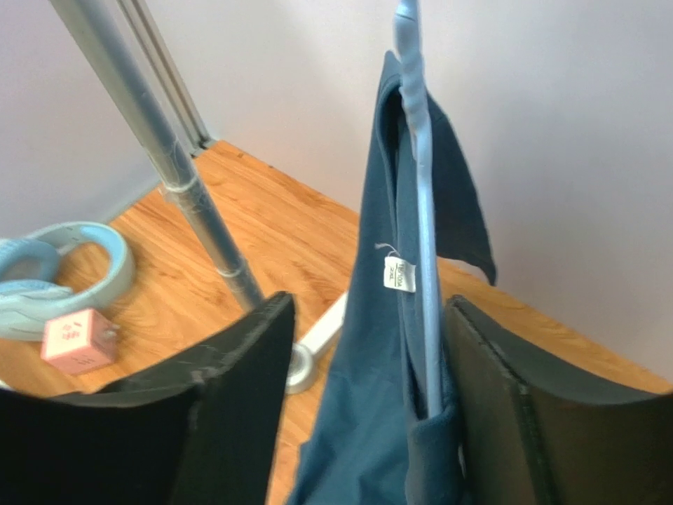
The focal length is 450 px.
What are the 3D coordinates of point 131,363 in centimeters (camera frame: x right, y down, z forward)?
(-27.9, 15.2, 63.7)

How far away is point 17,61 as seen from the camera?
0.68 m

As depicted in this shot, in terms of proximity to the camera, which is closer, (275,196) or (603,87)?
(603,87)

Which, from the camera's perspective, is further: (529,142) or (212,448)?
(529,142)

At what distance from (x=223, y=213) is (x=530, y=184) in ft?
1.69

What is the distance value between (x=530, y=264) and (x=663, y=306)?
0.14 m

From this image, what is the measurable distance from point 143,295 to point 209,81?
368 mm

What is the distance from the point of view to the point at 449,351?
0.13m

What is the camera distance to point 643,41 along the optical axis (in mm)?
290

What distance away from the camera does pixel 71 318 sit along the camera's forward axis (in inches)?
24.54

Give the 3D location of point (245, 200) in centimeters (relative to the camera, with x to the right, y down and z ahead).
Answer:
(-15.6, -8.9, 79.4)

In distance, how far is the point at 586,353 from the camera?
53.6cm

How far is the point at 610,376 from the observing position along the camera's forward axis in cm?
51.5

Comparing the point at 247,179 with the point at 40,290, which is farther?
the point at 247,179

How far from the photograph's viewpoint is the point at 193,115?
0.90 metres

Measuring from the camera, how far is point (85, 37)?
0.22 meters

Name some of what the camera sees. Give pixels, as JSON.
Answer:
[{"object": "t-shirt", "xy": [374, 368]}, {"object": "small pale label", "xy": [399, 275]}, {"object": "hanger wire", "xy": [423, 210]}]

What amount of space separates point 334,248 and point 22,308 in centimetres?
42.3
